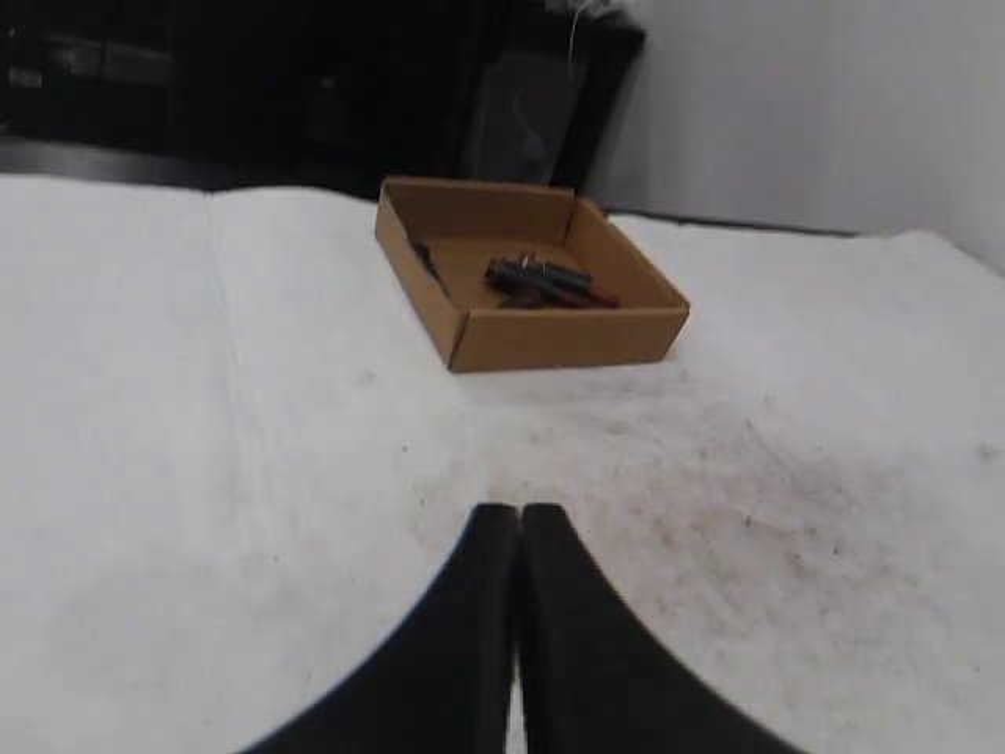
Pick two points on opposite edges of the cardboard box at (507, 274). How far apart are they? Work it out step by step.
Actual size ≈ 17.1 cm
Edge pixels: (398, 274), (660, 274)
Size in the image = 660 - 398 = 262 px
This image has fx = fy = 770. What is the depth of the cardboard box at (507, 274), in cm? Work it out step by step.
Distance = focal length * actual size / size in the image = 770 * 17.1 / 262 = 50.3 cm
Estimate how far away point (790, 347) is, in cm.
55.9
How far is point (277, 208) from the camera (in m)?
0.512
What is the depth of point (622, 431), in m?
0.420
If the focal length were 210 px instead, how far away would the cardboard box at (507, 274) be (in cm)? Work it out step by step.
Distance = focal length * actual size / size in the image = 210 * 17.1 / 262 = 13.7 cm
